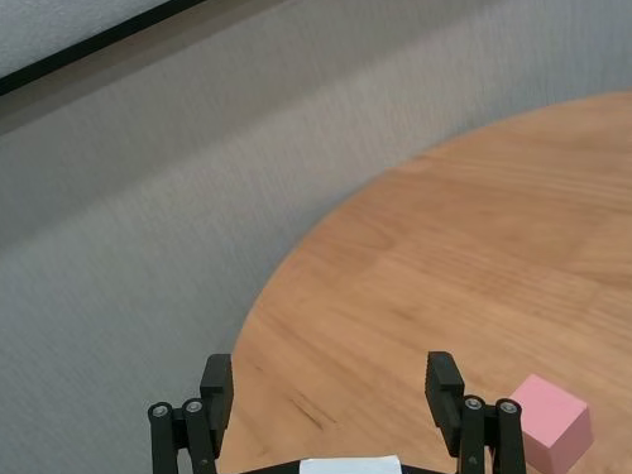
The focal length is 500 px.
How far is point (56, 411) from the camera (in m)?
0.54
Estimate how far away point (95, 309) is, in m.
0.51
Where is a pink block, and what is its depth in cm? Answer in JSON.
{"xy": [558, 430], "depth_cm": 22.7}
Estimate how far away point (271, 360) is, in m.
0.38
